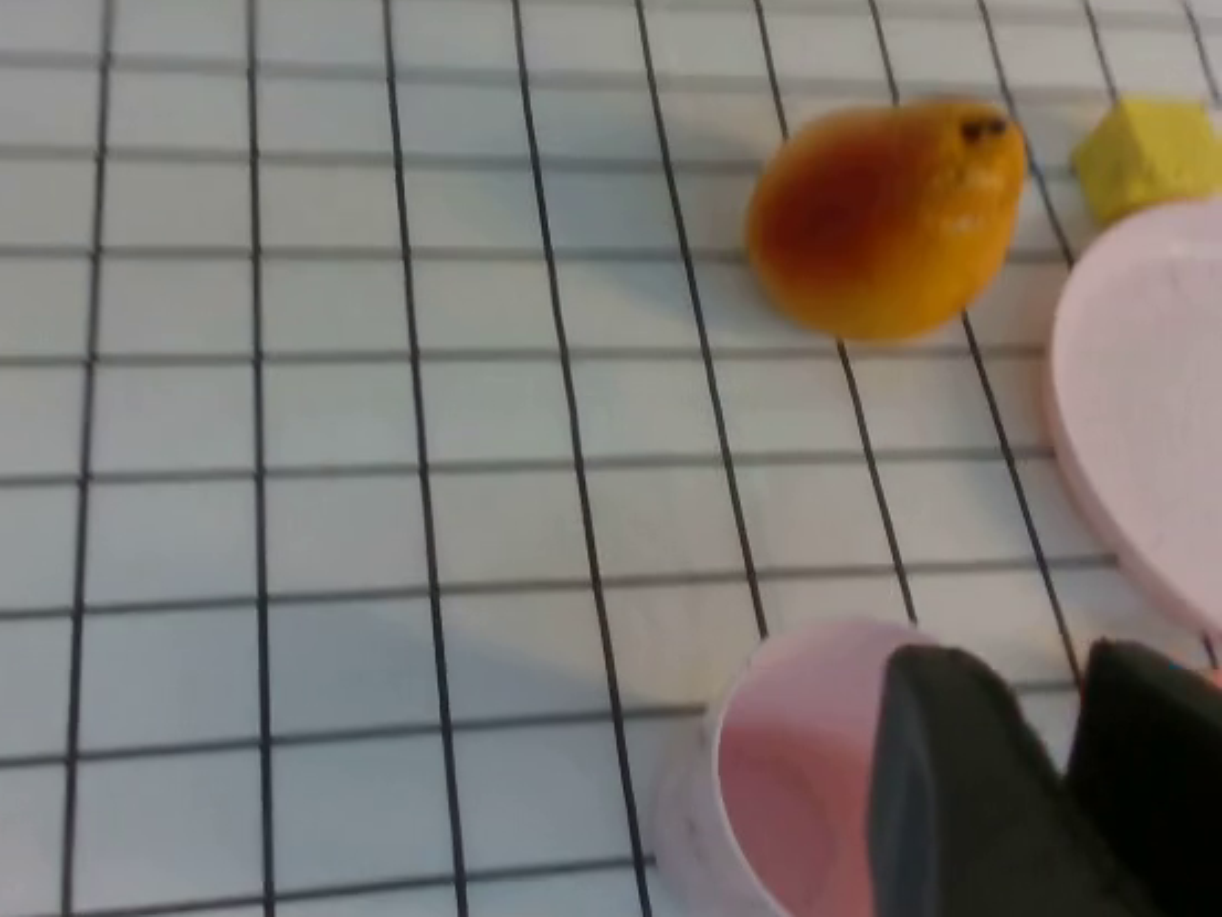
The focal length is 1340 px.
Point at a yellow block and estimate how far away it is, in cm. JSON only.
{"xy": [1156, 153], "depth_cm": 49.2}
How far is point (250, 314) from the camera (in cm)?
43.1
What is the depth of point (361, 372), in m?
0.428
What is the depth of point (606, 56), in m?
0.514
